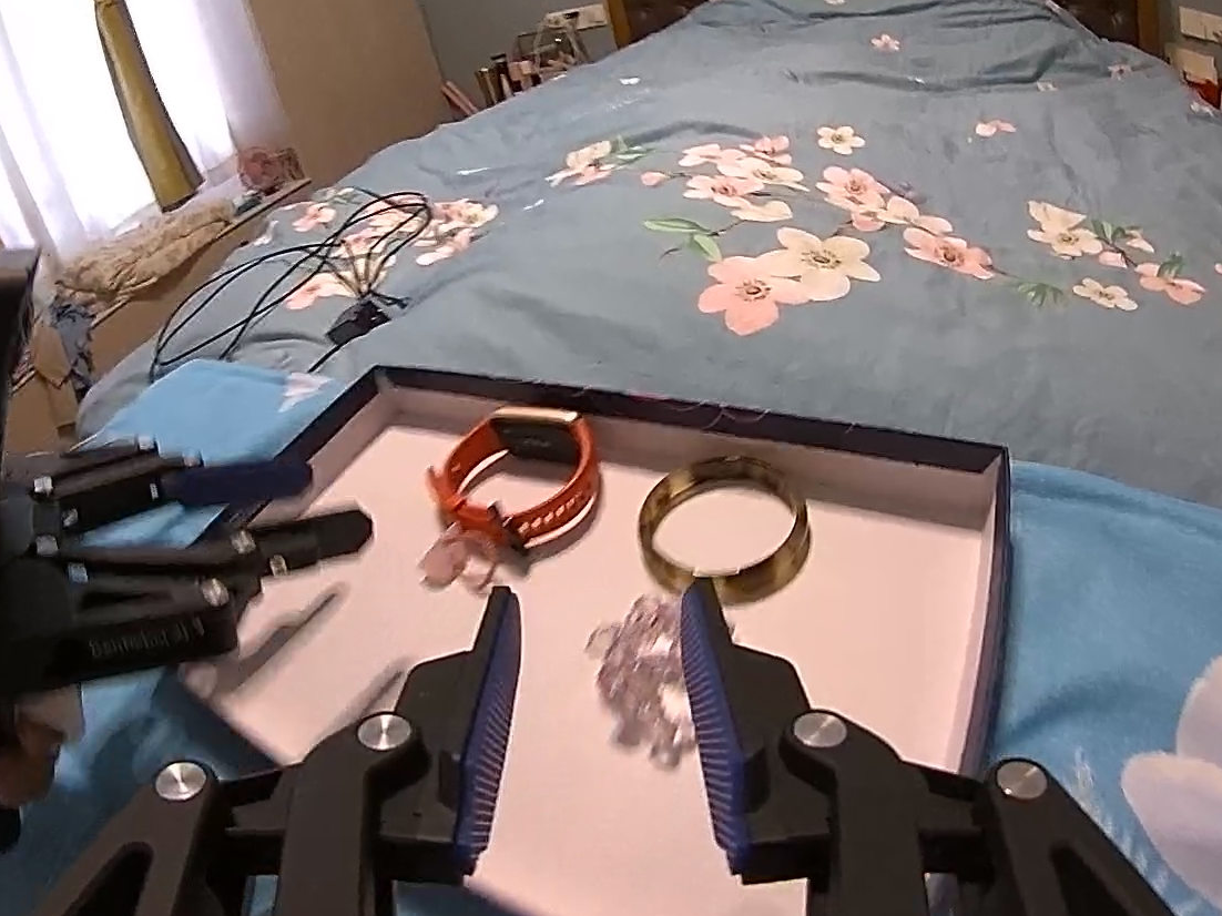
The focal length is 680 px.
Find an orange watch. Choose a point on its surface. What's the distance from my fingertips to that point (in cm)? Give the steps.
Where the fingertips would meet: at (602, 626), depth ≈ 12.9 cm
Orange watch: at (528, 434), depth ≈ 29.2 cm
Ahead = object depth − fingertip depth = 29.2 − 12.9 = 16.3 cm
Right of the fingertips ≈ -3.1 cm
Down from the fingertips ≈ -3.9 cm
Distance = √(ahead² + right² + down²) = √(16.3² + (-3.1)² + (-3.9)²) = 17.0 cm
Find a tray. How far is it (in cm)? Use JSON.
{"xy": [602, 850], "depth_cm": 16.6}
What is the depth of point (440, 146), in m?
1.201
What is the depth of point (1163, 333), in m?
0.388
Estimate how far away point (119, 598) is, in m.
0.137
